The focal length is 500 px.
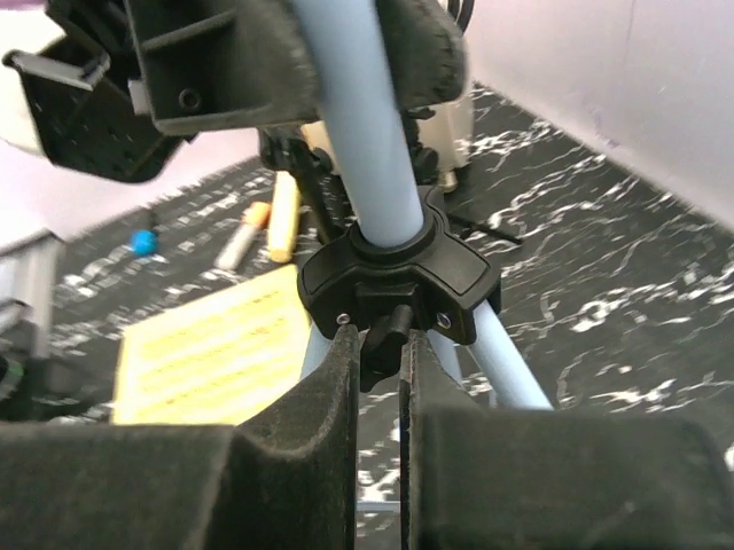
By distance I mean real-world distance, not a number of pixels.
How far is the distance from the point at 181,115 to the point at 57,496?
0.133 m

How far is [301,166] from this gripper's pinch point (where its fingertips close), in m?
0.299

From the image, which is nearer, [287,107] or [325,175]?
[287,107]

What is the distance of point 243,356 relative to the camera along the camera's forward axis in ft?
1.739

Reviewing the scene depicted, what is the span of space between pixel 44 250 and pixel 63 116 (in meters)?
0.642

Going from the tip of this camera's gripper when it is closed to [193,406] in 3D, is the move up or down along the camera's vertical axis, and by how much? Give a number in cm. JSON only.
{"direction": "down", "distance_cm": 11.0}

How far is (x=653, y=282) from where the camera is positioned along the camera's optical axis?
0.453 metres

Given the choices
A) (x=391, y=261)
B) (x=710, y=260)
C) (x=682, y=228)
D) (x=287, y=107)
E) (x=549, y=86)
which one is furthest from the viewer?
(x=549, y=86)

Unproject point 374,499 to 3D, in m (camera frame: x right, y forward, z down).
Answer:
(0.002, 0.110, 0.050)

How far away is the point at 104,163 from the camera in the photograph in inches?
10.51

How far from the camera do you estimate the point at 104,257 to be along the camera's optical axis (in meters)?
0.737

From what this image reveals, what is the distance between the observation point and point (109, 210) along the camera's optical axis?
2.669 feet

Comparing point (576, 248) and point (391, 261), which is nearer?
point (391, 261)

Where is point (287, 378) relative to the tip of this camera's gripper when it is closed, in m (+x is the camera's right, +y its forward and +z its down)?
(-0.083, 0.344, 0.082)

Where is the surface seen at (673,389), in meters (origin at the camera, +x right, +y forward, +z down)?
(0.248, 0.378, 0.092)

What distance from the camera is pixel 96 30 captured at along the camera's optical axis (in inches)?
9.33

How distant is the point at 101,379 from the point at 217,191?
0.330 metres

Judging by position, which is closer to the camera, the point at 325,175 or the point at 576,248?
the point at 325,175

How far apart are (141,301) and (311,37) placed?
1.991 feet

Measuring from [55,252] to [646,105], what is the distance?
831mm

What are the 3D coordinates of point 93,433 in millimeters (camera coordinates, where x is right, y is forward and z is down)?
(-18, 35, 11)

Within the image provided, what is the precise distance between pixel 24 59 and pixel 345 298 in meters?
0.212

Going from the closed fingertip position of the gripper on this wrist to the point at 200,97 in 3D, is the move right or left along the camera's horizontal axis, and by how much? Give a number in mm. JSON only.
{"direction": "left", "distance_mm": 52}

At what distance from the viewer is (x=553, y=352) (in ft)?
1.415

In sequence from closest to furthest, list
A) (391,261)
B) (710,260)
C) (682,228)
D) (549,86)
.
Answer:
(391,261) < (710,260) < (682,228) < (549,86)

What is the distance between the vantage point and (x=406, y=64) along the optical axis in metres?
0.112

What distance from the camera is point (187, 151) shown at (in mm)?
805
